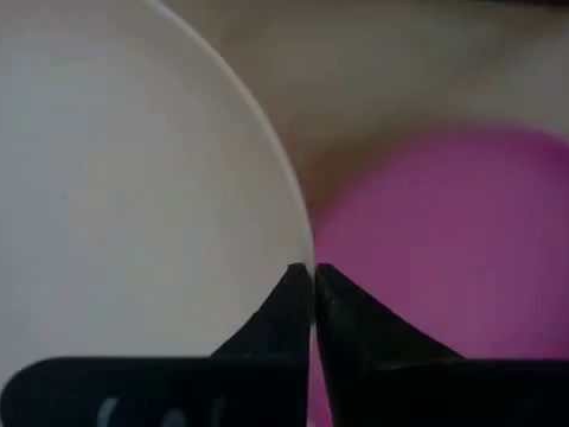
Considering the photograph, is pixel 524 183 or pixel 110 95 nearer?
pixel 110 95

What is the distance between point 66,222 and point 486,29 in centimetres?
20.2

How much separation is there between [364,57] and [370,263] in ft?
0.35

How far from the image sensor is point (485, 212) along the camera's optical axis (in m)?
0.22

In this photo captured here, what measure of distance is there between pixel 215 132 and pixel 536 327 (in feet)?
0.81

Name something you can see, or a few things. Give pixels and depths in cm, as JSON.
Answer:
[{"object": "pink plate", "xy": [467, 239], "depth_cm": 22.2}]

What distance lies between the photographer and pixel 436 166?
0.20 m

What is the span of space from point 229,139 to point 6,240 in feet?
0.30

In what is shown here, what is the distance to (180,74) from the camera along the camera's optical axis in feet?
0.42

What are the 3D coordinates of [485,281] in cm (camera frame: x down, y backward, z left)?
(4.2, -23.6, -12.4)

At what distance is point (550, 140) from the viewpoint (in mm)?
207

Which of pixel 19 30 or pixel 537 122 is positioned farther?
pixel 537 122

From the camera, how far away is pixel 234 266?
0.14 metres

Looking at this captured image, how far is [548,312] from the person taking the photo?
246mm

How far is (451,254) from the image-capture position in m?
0.22

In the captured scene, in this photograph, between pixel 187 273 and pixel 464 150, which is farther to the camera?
pixel 464 150

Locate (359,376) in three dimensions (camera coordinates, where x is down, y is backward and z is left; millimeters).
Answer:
(27, -63, -12)

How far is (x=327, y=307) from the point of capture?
0.08m
